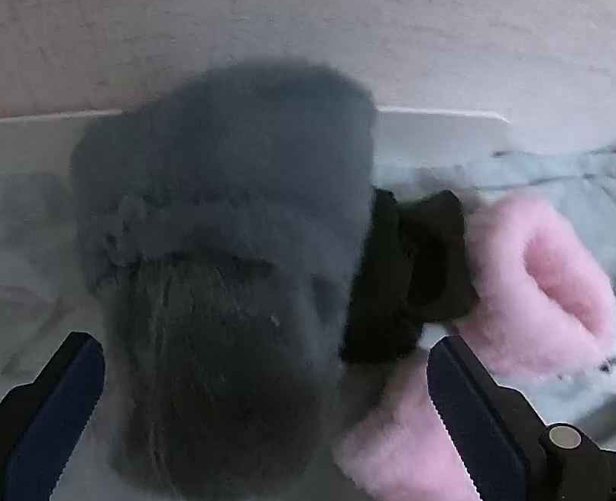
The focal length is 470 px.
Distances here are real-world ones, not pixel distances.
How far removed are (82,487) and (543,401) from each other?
18.3 cm

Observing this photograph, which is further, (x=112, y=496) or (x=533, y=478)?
(x=112, y=496)

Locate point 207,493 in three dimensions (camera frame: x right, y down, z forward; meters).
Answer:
(-0.025, 0.063, 0.109)

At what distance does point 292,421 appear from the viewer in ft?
0.382

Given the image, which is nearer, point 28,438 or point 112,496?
point 28,438

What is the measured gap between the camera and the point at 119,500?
5.27 inches

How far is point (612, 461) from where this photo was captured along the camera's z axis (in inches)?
2.70

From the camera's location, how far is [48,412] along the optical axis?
0.078 meters

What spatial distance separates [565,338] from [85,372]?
0.151 metres

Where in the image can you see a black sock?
[410,275]

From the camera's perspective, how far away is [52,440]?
0.078 m

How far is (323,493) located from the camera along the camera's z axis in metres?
0.147

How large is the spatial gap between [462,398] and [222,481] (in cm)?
6.3

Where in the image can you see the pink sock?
(536, 283)

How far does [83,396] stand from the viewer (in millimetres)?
95

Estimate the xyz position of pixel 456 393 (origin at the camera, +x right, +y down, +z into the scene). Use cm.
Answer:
(3.4, 3.2, 9.9)

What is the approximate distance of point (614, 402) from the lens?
6.96 inches

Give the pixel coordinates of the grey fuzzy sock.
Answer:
(223, 283)

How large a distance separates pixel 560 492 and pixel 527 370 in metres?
0.103
